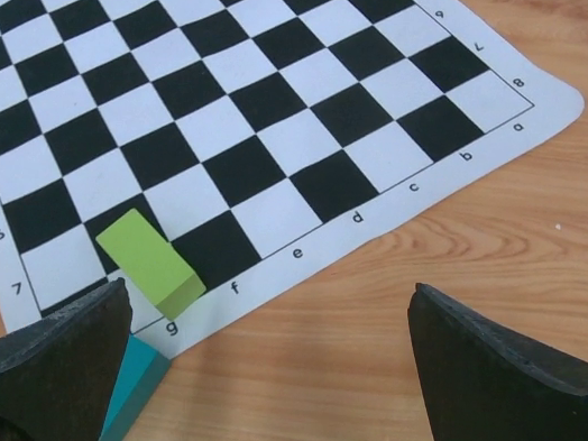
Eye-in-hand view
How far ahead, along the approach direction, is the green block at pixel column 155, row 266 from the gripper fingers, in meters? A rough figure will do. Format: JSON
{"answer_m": 0.05}
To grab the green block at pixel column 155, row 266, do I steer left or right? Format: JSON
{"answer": "left"}
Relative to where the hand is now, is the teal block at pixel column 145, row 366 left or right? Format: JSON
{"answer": "left"}
